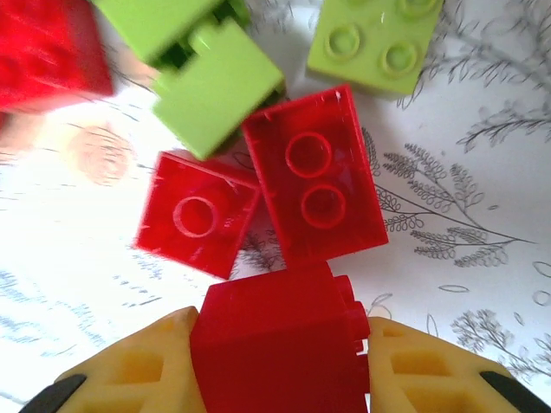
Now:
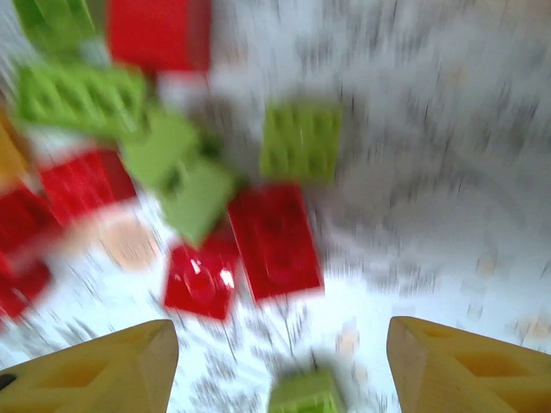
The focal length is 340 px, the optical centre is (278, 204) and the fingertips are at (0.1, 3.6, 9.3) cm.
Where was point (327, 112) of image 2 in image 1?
out of view
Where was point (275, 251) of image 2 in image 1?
[316, 183]
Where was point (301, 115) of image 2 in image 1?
out of view
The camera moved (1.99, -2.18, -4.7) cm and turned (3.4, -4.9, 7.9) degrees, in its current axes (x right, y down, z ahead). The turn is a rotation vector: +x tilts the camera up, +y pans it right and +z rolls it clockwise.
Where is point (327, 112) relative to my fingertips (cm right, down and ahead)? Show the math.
Same point in image 1: out of view, so can't triangulate
Depth by eye ≈ 13.6 cm
Right of the camera = (x - centre x) × depth / focal length = (327 - 278) × 13.6 / 340 = 2.0 cm
Down from the camera = (y - centre y) × depth / focal length = (112 - 204) × 13.6 / 340 = -3.7 cm
Offset = (right, down, depth) - fingertips = (2.0, -3.7, 13.6) - (0.1, 3.6, 9.3) = (1.9, -7.3, 4.3) cm
Between the fingers? no
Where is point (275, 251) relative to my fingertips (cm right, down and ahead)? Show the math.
Same point in image 1: (316, 183)
Lens distortion: small
Corrected for the turn = (316, 183) rotated by (-3.4, 4.9, -7.9) degrees = (344, 196)
Shift in x = 344 - 275 = 69 px
Pixels from centre = 344 - 278 = 66 px
Depth = (focal length × move right - pixels from centre × move ahead) / shift = (340 × 1.99 - 66 × (-4.7)) / 69 = (676.6 - (-310.2)) / 69 = 986.8 / 69 = 14.3 cm
Right of the camera = (x - centre x) × depth / focal length = (275 - 278) × 14.3 / 340 = -0.1 cm
Down from the camera = (y - centre y) × depth / focal length = (251 - 204) × 14.3 / 340 = 2.0 cm
Offset = (right, down, depth) - fingertips = (-0.1, 2.0, 14.3) - (0.1, 3.6, 9.3) = (-0.2, -1.6, 5.0) cm
Between the fingers? no
